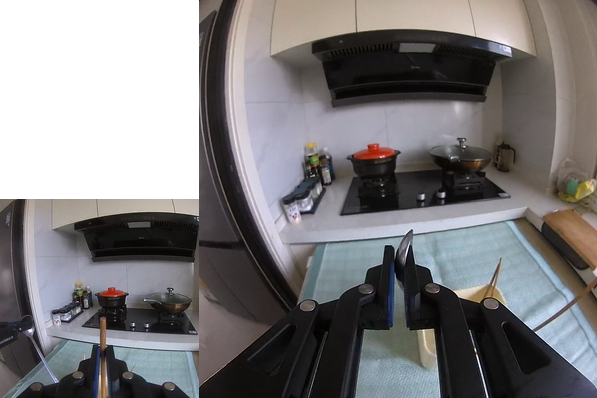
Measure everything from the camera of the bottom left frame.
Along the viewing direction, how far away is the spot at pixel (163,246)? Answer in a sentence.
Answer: The camera is 90.5 cm from the spot at pixel (163,246).
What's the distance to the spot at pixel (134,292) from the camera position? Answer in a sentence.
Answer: The camera is 121.7 cm from the spot at pixel (134,292).
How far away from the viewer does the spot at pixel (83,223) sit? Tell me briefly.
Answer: 84.4 cm or so.
